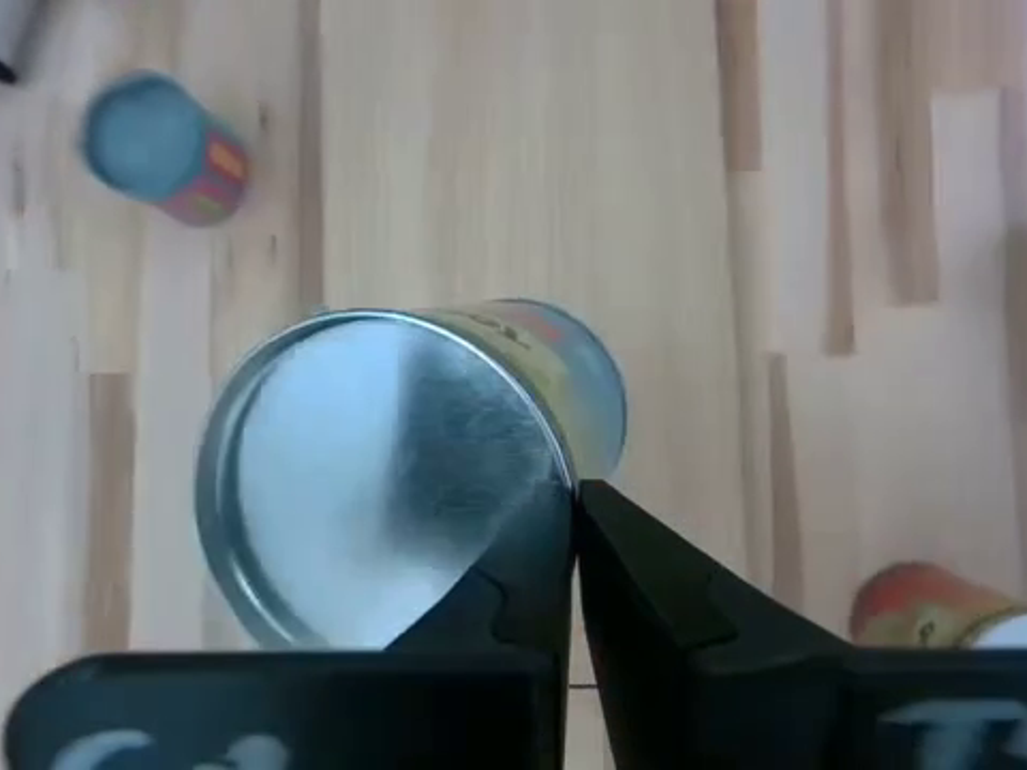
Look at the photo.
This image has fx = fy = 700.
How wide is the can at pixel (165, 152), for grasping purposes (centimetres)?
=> 5.9cm
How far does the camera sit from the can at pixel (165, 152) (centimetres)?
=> 35.5cm
